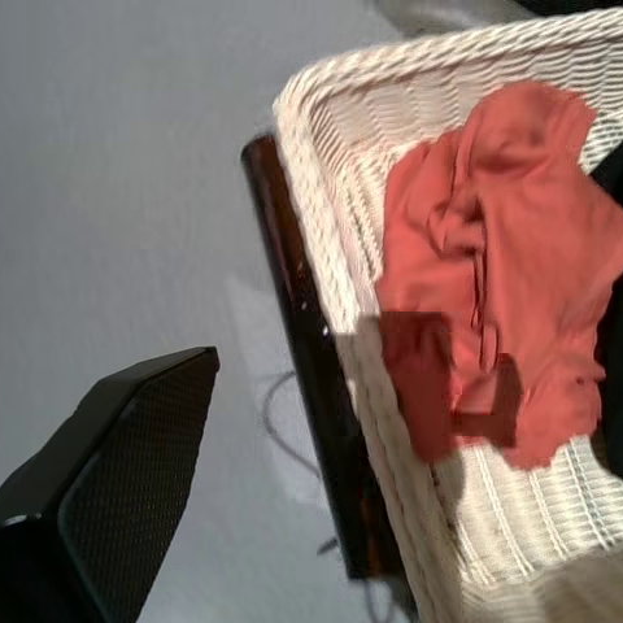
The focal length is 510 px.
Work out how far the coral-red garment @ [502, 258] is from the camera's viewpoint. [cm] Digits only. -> 23
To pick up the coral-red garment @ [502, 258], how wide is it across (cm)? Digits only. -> 12
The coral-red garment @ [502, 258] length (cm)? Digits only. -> 21
